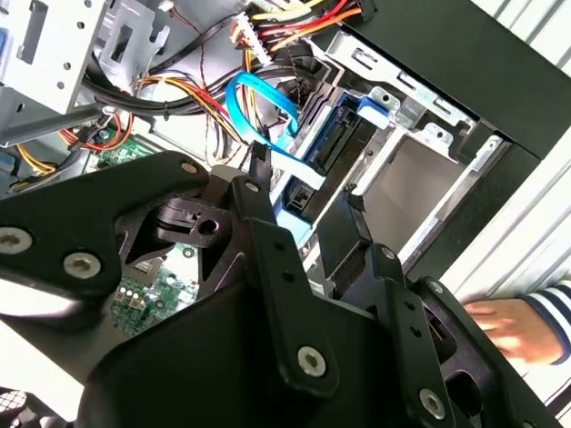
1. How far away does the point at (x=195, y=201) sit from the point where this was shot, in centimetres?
About 10.4 cm
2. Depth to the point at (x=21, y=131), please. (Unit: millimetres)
About 209 mm
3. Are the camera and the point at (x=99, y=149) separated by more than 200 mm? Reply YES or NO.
YES
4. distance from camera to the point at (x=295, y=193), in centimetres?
About 20.9 cm
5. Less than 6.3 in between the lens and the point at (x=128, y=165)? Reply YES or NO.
YES
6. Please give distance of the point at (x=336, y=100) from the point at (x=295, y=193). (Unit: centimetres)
About 5.7 cm
